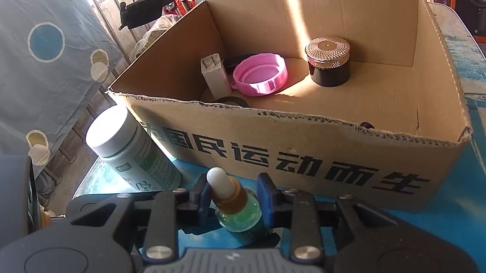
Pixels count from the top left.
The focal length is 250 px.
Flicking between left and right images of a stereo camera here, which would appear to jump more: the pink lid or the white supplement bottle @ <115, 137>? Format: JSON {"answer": "the white supplement bottle"}
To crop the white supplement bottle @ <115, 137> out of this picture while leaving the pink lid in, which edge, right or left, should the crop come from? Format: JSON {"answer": "left"}
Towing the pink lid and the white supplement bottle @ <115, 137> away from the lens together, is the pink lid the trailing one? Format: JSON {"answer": "no"}
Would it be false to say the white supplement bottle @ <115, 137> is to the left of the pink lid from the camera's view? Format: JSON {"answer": "no"}
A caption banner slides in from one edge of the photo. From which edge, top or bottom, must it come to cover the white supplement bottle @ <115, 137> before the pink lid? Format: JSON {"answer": "bottom"}
